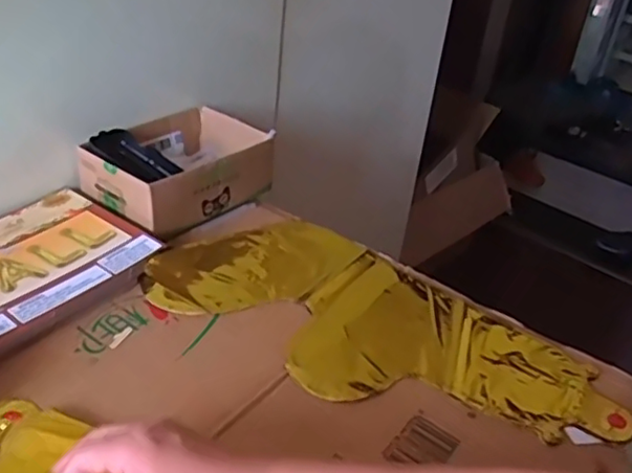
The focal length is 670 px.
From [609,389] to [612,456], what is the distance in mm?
74

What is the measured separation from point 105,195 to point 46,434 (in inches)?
12.08

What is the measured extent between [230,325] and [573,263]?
6.523 ft

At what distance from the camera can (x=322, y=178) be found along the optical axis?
1.732m

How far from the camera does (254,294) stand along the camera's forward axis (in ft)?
2.100

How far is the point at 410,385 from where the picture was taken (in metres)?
0.555

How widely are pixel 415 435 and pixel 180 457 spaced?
0.210 metres

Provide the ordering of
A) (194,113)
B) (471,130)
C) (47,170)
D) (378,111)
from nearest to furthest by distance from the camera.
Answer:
1. (47,170)
2. (194,113)
3. (378,111)
4. (471,130)

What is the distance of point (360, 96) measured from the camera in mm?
1626

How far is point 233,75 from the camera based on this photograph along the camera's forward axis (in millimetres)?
893

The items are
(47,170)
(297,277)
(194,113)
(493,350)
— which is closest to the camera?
(493,350)

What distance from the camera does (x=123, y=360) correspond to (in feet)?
1.845

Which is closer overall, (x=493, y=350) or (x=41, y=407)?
(x=41, y=407)

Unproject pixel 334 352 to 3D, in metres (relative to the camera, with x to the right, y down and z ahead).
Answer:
(0.016, 0.100, 0.575)

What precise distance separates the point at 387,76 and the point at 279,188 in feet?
1.282

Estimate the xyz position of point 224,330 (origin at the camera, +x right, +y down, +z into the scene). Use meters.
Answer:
(-0.083, 0.085, 0.602)

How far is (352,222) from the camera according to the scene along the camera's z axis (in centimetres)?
179.6

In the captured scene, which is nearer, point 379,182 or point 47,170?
point 47,170

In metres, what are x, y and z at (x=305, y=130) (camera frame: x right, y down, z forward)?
(-0.026, -0.267, 1.671)

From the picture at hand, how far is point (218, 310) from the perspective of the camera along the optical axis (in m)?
0.614

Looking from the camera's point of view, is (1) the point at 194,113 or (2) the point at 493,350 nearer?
(2) the point at 493,350

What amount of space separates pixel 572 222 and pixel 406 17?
155.8 centimetres

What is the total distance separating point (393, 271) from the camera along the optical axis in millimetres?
699
